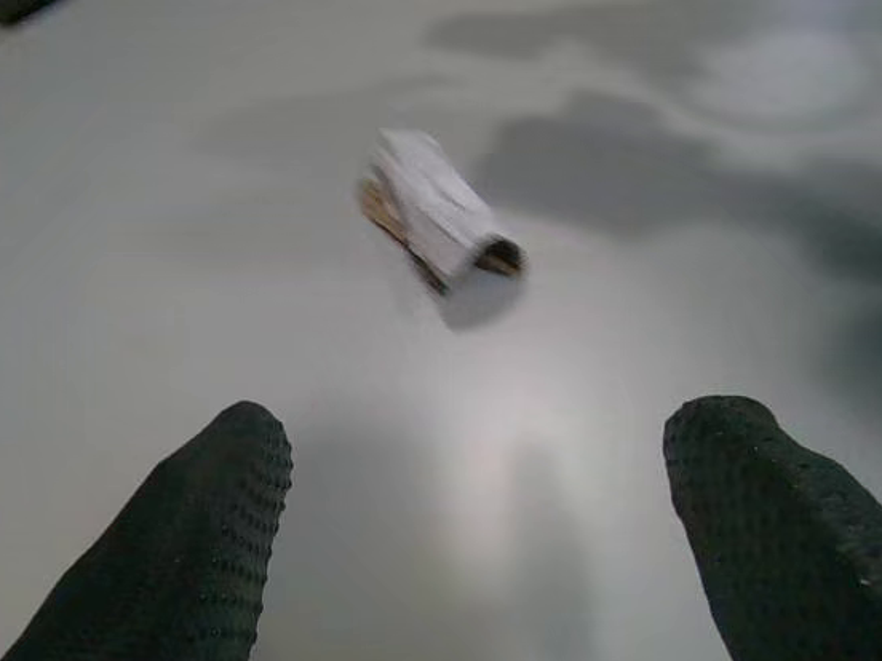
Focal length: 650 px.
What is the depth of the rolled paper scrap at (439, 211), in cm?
26.0
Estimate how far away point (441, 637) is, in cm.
17.5
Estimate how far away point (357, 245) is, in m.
0.276
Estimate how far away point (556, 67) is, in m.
0.344
